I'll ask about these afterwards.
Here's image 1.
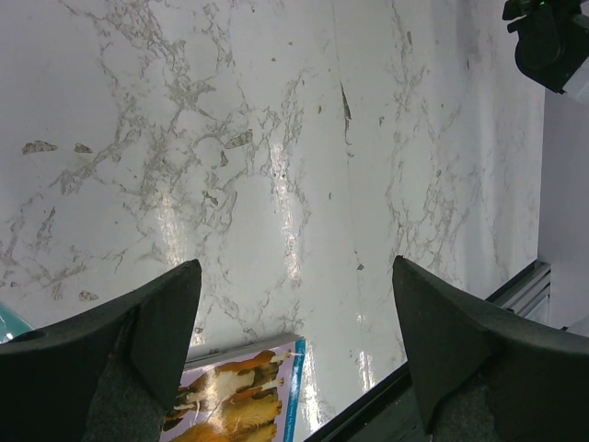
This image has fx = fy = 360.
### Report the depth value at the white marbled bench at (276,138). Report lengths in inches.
I'd estimate 11.6 in.

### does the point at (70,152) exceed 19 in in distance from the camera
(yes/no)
no

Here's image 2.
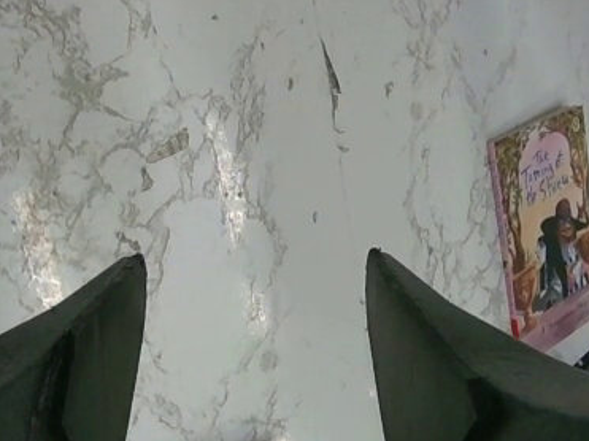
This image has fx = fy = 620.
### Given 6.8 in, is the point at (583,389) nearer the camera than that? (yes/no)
yes

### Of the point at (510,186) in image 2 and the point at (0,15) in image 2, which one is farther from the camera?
The point at (510,186) in image 2 is further away.

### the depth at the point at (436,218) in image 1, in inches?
Around 18.1 in.

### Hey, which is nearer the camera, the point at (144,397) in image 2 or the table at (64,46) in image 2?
The table at (64,46) in image 2, it seems.

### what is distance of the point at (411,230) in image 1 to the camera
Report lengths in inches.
The camera is 16.9 in from the point at (411,230) in image 1.

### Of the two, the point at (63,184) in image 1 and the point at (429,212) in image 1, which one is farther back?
That would be the point at (429,212) in image 1.

